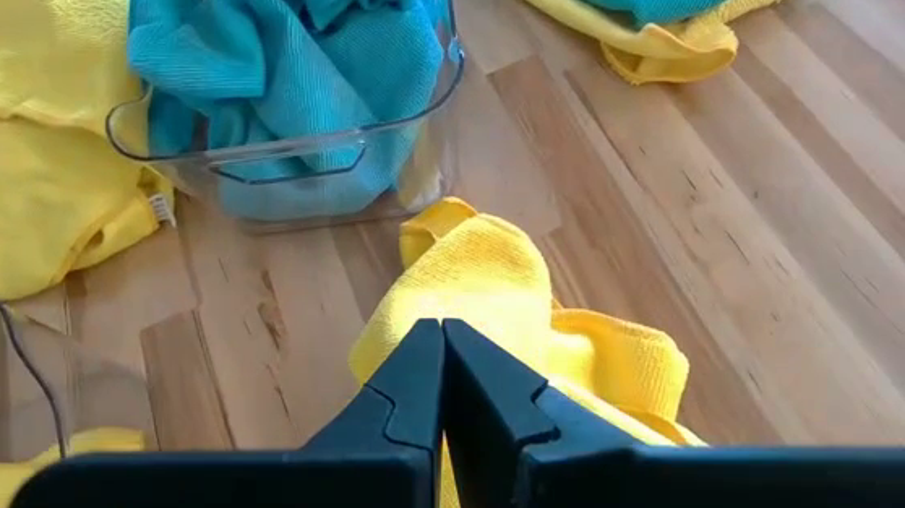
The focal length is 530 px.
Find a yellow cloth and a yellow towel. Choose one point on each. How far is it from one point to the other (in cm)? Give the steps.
Yellow cloth: pixel (474, 279), depth ~ 24.7 cm
Yellow towel: pixel (680, 52), depth ~ 29.4 cm
Offset in the image plane ~ 17.6 cm
Depth offset = 29.4 - 24.7 = 4.7 cm
Straight-line distance = sqrt(offset in the image plane**2 + depth offset**2) = sqrt(17.6**2 + 4.7**2) = 18.2 cm
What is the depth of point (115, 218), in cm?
31.9
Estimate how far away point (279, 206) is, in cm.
30.5
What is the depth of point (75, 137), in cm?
31.2
